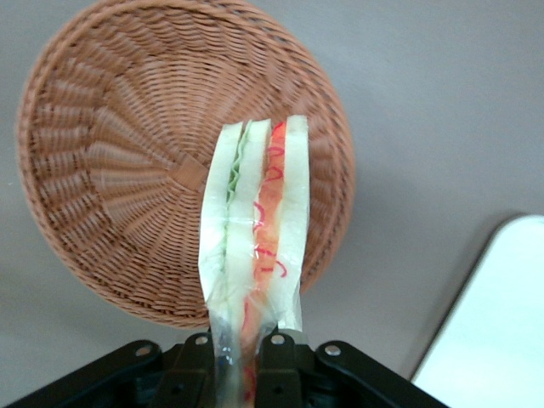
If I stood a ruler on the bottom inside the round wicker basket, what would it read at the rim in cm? 5 cm
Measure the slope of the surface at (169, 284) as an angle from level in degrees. 56 degrees
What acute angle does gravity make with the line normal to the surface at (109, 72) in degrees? 54 degrees
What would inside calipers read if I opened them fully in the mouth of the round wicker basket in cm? 27 cm
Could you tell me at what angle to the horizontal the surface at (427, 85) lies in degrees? 0 degrees
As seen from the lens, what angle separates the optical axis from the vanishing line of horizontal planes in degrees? 73 degrees
